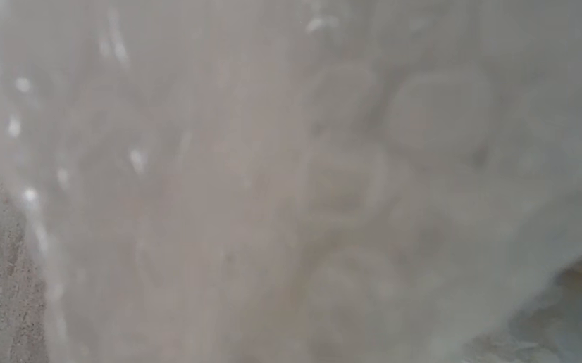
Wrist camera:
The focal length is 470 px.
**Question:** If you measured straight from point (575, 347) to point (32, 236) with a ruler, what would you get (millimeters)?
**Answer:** 219 mm

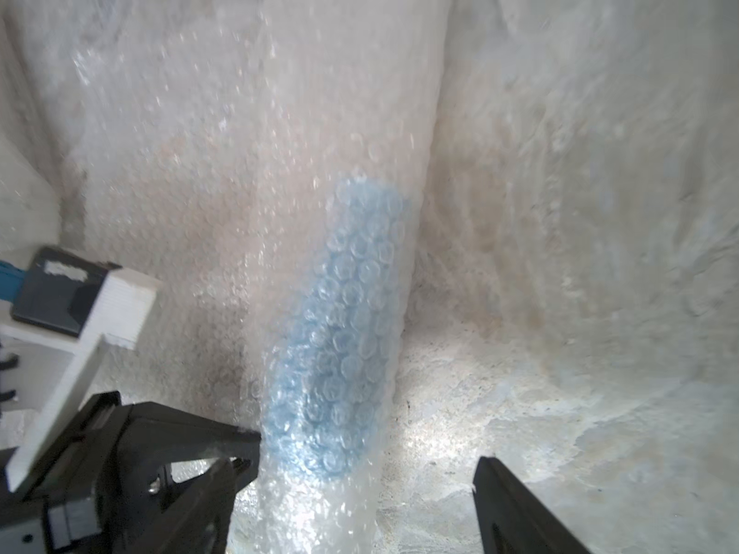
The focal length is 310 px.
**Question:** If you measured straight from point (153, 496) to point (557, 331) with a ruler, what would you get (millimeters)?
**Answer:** 222 mm

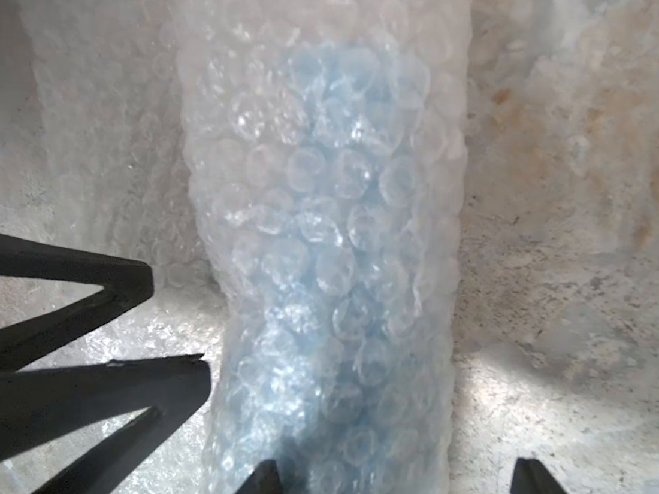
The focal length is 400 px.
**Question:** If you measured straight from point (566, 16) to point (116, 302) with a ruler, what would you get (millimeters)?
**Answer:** 196 mm

